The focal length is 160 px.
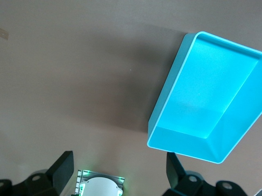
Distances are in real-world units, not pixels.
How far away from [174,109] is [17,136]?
572 millimetres

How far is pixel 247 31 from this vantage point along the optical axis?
15.68 inches

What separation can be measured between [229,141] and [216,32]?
0.308 meters

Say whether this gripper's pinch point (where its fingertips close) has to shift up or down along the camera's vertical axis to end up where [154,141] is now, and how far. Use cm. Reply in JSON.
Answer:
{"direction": "down", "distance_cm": 6.7}

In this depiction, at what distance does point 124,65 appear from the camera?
1.466 feet

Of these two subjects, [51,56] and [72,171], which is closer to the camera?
[72,171]

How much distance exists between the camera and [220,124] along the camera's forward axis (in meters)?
0.510

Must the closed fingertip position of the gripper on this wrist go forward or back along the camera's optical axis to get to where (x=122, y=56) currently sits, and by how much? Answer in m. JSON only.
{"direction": "forward", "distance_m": 0.272}

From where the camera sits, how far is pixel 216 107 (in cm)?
49.7

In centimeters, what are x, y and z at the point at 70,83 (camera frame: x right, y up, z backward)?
(-18.6, 4.6, -47.5)

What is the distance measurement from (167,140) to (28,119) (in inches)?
18.49

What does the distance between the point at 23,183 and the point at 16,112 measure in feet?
1.731

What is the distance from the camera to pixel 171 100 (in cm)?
49.1

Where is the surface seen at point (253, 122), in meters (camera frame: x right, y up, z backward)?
(0.310, -0.062, -0.401)

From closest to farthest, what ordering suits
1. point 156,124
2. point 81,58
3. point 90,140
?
point 156,124
point 81,58
point 90,140

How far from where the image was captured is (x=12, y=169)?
0.660 metres

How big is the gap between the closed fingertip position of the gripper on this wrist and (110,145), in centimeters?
44.2

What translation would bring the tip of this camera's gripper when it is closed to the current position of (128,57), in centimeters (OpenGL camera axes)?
(0.2, 17.3, -27.2)

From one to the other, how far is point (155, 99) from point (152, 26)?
8.19 inches

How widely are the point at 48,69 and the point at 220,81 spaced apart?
503mm

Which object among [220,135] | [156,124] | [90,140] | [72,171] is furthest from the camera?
[90,140]

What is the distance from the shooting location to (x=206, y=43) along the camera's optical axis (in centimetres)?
41.2

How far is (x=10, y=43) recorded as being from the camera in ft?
1.396

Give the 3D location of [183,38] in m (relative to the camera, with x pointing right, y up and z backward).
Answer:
(0.134, 0.156, -0.406)

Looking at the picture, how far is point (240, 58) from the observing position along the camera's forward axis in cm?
42.7

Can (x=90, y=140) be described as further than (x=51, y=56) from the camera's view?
Yes

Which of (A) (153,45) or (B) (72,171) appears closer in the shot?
(B) (72,171)
